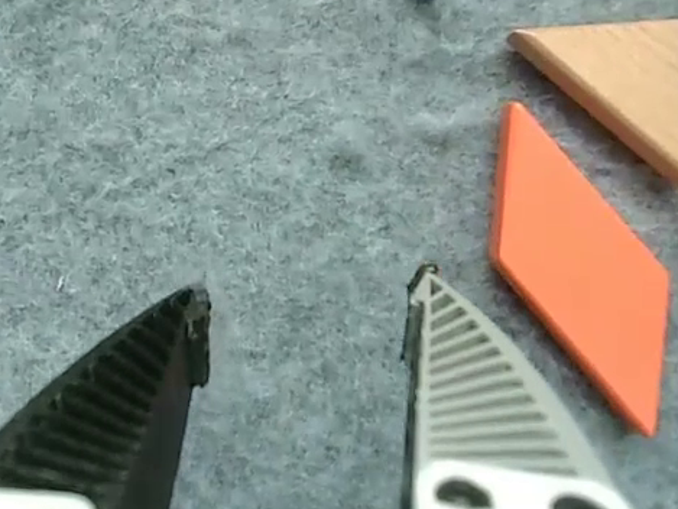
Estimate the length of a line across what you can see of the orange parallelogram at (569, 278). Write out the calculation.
Physical size ≈ 2.6 cm
Edge pixels: (532, 310), (629, 228)
Size in the image = √((629 − 532)² + (310 − 228)²) = 127 px
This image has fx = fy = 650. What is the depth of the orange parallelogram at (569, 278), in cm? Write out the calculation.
Distance = focal length × physical size ÷ size in the image = 650 × 2.6 ÷ 127 = 13.3 cm
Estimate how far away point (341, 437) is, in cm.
15.1
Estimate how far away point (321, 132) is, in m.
0.152
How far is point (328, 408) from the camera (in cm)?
15.1
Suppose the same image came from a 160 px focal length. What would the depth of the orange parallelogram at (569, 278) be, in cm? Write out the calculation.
Distance = focal length × physical size ÷ size in the image = 160 × 2.6 ÷ 127 = 3.3 cm
